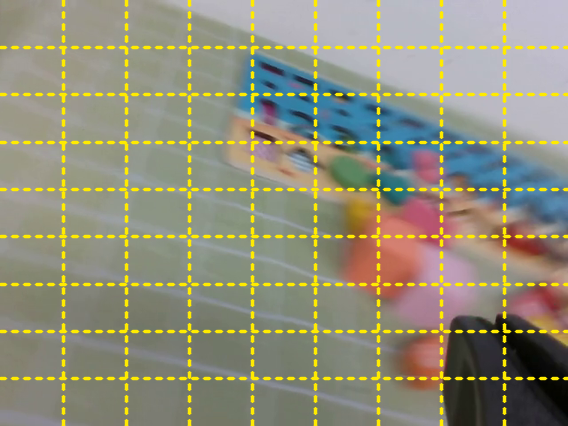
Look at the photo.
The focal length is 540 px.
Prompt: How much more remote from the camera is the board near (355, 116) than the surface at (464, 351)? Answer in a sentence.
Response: It's 38.4 cm deeper.

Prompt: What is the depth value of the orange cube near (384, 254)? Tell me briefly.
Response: Somewhere near 31.3 cm.

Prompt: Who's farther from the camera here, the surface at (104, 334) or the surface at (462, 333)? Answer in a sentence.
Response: The surface at (104, 334) is further away.

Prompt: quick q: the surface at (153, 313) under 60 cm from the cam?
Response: Yes

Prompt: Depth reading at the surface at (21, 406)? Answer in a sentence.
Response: It's 20.4 cm away.

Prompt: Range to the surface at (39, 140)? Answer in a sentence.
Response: That's 31.3 cm.

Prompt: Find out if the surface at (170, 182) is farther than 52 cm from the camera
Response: No

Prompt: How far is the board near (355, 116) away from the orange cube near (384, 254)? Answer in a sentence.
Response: My estimate is 20.7 cm.

